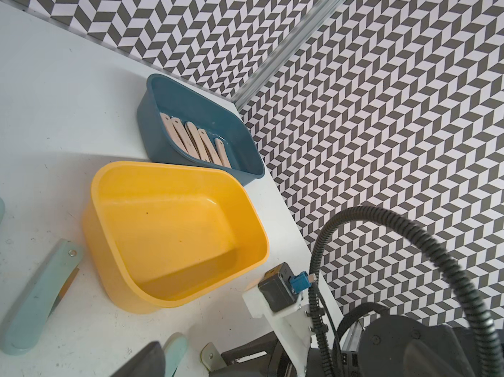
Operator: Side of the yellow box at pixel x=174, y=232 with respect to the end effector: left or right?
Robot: Left.
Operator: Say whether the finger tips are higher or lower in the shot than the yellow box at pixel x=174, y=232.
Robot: Lower.
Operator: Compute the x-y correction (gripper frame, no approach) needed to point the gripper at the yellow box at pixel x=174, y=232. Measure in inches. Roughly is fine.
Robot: Left by 6 inches, down by 4 inches.
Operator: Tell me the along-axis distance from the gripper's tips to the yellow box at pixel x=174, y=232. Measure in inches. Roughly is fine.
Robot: 10 inches.
